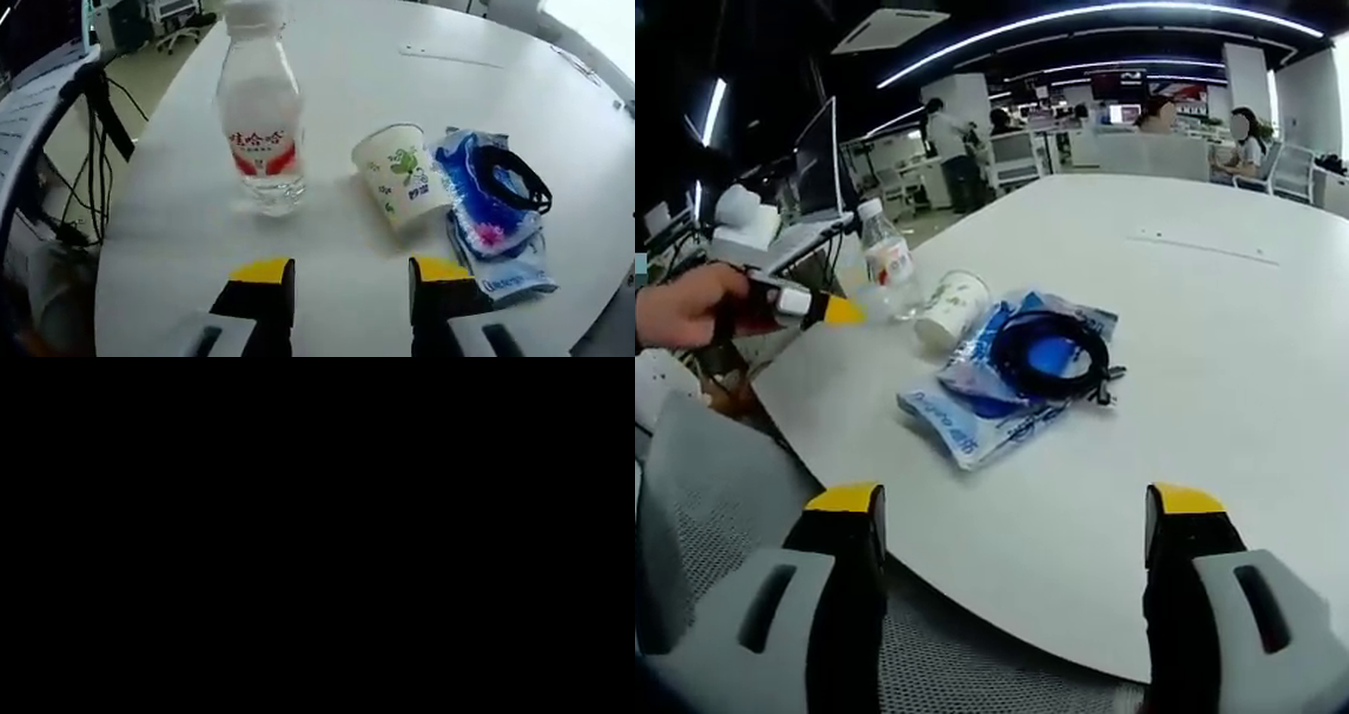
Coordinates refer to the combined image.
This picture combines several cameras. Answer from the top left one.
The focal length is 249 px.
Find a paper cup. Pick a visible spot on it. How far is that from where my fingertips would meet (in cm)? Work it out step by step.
Where the fingertips would meet: pixel (347, 247), depth ≈ 12.4 cm
Paper cup: pixel (401, 174), depth ≈ 19.4 cm
Forward = object depth − fingertip depth = 19.4 − 12.4 = 7.0 cm
Right of the fingertips ≈ 4.2 cm
Down from the fingertips ≈ -3.3 cm
Straight-line distance = √(forward² + right² + down²) = √(7.0² + 4.2² + (-3.3)²) = 8.8 cm
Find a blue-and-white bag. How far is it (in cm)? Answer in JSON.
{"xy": [493, 212], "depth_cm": 21.0}
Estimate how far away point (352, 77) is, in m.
0.391
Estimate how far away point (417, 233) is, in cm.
21.8
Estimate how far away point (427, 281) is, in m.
0.073
